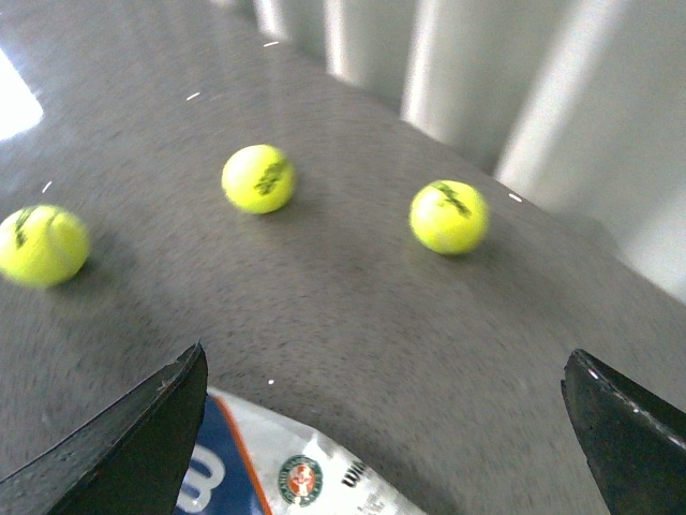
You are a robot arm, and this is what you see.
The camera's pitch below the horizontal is 55°.
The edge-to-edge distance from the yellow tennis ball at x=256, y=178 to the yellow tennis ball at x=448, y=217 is 12.2 centimetres.
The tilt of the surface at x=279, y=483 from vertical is 82°.
